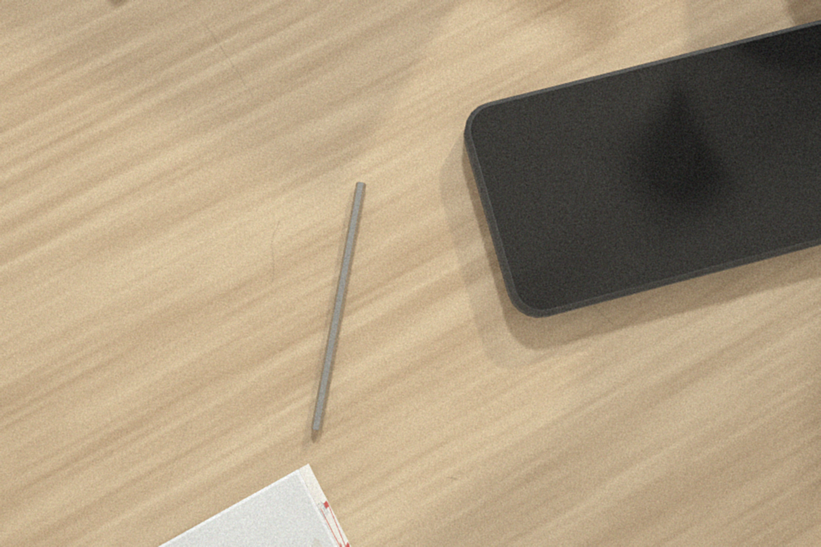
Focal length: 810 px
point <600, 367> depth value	26.6 cm
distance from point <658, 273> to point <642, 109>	5.6 cm
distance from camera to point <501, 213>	26.6 cm
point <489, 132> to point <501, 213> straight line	2.8 cm
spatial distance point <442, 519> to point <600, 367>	7.1 cm
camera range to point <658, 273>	26.3 cm
